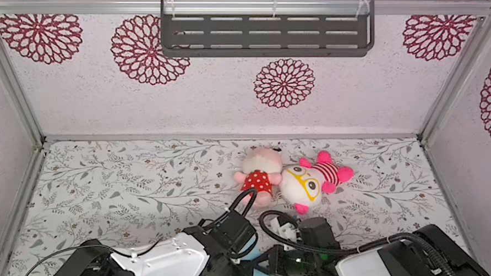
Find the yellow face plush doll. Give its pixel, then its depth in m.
(303, 184), 1.023 m
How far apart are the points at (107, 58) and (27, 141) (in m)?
0.390
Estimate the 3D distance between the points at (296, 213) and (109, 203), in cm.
49.1
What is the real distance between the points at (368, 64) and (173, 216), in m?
0.660
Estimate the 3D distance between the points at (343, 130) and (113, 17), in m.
0.742
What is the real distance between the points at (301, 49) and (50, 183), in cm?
75.1
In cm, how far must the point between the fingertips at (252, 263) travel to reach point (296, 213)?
17.4
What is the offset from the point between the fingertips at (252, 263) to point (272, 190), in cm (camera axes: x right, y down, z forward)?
6.1, -16.9, 9.2
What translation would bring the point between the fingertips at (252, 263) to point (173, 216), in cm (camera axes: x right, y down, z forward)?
-19.5, -10.1, 8.8
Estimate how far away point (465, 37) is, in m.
1.040
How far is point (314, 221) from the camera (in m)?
0.830
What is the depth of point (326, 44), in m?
0.959
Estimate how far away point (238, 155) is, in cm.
120.1
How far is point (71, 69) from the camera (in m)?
1.099
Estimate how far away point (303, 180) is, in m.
1.024
